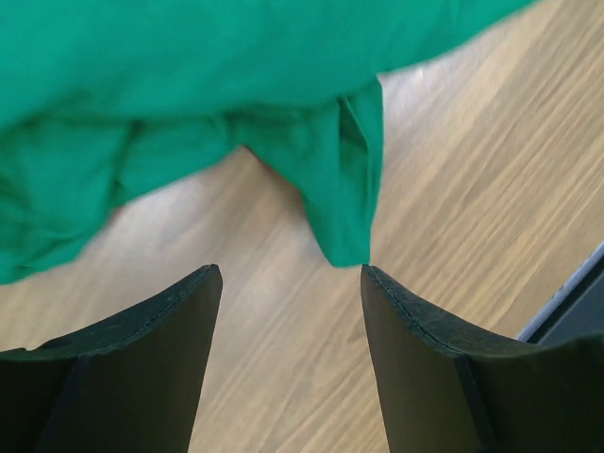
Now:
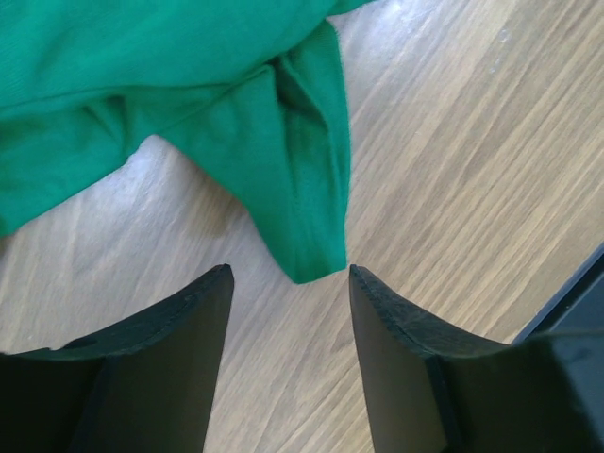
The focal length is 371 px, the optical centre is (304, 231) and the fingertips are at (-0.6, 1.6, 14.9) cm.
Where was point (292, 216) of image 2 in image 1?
[337, 210]
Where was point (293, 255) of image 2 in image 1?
[333, 244]
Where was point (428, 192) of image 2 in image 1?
[436, 211]
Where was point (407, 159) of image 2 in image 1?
[421, 183]
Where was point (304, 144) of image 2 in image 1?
[348, 162]
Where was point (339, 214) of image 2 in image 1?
[368, 218]
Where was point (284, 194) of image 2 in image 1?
[334, 194]
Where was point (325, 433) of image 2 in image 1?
[333, 423]
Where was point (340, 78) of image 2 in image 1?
[380, 117]
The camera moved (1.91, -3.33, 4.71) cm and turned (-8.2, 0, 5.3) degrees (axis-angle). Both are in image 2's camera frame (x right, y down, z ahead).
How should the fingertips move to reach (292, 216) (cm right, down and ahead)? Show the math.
Same point in image 1: (337, 210)
Lens distortion: small
Corrected for the turn = (337, 210) rotated by (8.2, 0, -5.3) degrees = (333, 153)
Disparity in y = 153 - 216 = -63 px
Pixels from centre = 153 - 231 = -78 px
Depth = (focal length * move down - pixels from centre * move ahead) / disparity = (371 * (-3.33) - (-78) * 4.71) / (-63) = (-1235.43 - (-367.38)) / (-63) = -868.05 / (-63) = 13.8 cm
Right of the camera = (x - centre x) * depth / focal length = (292 - 304) * 13.8 / 371 = -0.4 cm
Down from the camera = (y - centre y) * depth / focal length = (216 - 231) * 13.8 / 371 = -0.6 cm
From the fingertips = (right, down, depth) - fingertips = (-0.4, -0.6, 13.8) - (-0.6, 1.6, 14.9) = (0.2, -2.2, -1.1) cm
Is that point where the fingertips would close? no
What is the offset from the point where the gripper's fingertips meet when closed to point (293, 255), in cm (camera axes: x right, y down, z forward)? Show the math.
Same point in image 1: (333, 244)
Lens distortion: small
Corrected for the turn = (333, 244) rotated by (8.2, 0, -5.3) degrees = (332, 188)
Disparity in y = 188 - 255 = -67 px
Pixels from centre = 188 - 231 = -43 px
Depth = (focal length * move down - pixels from centre * move ahead) / disparity = (371 * (-3.33) - (-43) * 4.71) / (-67) = (-1235.43 - (-202.53)) / (-67) = -1032.9 / (-67) = 15.4 cm
Right of the camera = (x - centre x) * depth / focal length = (293 - 304) * 15.4 / 371 = -0.5 cm
Down from the camera = (y - centre y) * depth / focal length = (255 - 231) * 15.4 / 371 = 1.0 cm
From the fingertips = (right, down, depth) - fingertips = (-0.5, 1.0, 15.4) - (-0.6, 1.6, 14.9) = (0.1, -0.6, 0.5) cm
Is that point where the fingertips would close? maybe
